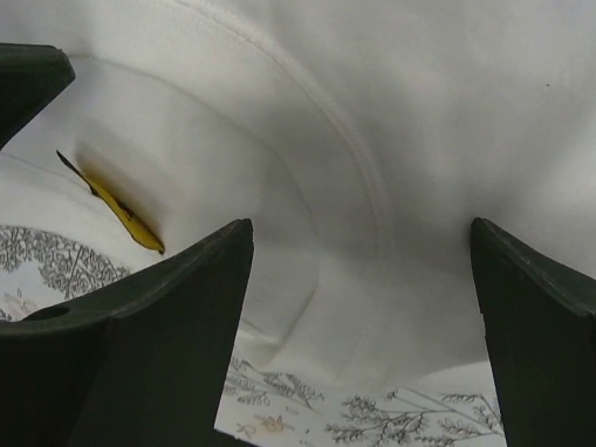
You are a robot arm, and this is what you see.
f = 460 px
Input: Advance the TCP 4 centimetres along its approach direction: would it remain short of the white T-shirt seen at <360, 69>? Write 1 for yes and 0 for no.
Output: 0
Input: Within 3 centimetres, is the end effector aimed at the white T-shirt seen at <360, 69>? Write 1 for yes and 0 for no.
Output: 0
